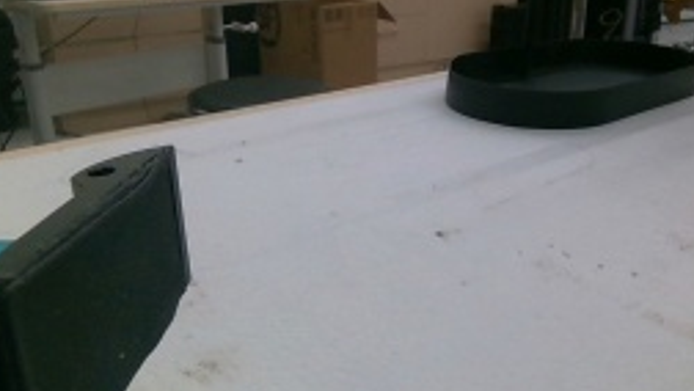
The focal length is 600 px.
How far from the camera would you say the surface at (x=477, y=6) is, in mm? It's about 3228 millimeters away.
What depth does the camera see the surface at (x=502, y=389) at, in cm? Around 18.7 centimeters.
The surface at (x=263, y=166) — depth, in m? Maybe 0.381 meters.
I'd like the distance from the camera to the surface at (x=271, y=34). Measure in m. 2.476 meters, roughly.
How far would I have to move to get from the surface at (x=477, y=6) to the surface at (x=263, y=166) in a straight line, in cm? roughly 313.4 centimeters
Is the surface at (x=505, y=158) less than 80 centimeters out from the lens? Yep
